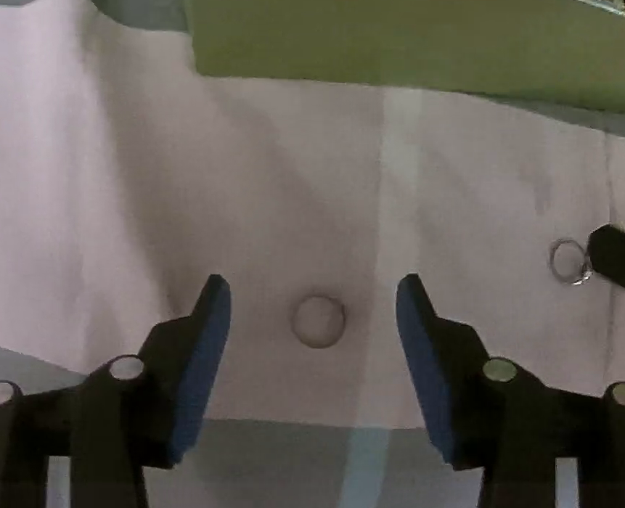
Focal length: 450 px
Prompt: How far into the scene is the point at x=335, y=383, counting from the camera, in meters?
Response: Roughly 0.143 metres

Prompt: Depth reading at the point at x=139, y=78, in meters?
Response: Roughly 0.138 metres

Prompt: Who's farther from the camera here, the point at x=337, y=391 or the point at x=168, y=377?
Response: The point at x=337, y=391

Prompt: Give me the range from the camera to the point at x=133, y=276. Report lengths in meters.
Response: Roughly 0.133 metres

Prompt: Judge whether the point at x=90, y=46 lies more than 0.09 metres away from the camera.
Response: Yes

